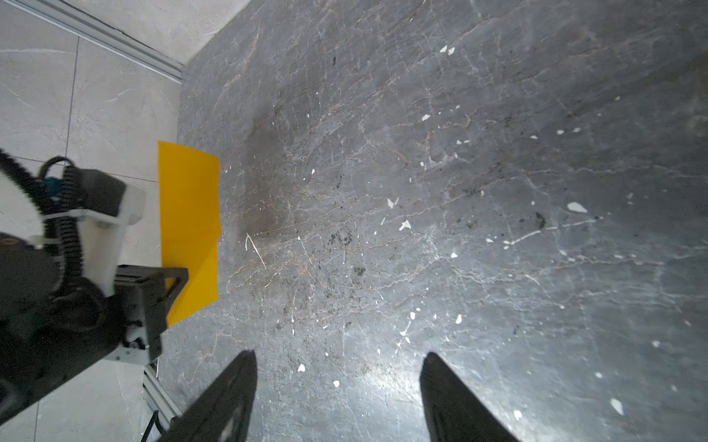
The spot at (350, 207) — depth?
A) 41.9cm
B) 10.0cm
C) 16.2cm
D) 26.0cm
D
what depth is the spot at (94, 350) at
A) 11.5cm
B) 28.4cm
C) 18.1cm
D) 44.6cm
C
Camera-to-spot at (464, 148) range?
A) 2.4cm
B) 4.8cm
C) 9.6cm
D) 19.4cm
D
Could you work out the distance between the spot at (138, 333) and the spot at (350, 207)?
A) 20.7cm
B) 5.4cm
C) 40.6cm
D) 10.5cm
A
